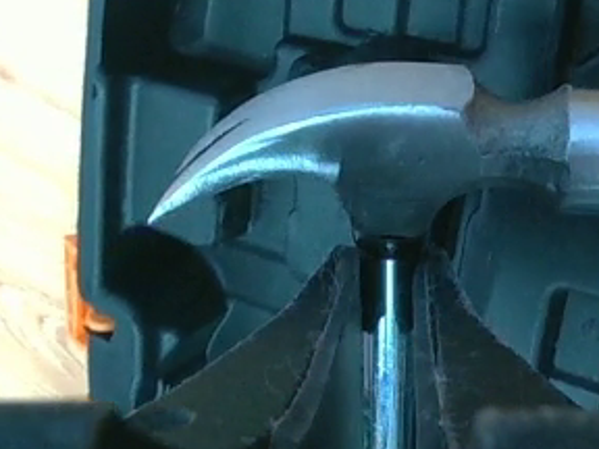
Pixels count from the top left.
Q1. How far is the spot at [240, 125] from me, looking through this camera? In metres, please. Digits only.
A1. 0.13

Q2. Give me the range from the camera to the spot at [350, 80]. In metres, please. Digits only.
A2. 0.12

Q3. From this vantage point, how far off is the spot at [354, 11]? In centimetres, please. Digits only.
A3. 18

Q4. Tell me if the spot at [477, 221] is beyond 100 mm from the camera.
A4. yep

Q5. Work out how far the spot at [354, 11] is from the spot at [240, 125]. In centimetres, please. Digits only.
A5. 7

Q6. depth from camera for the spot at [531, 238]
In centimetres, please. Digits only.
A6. 16

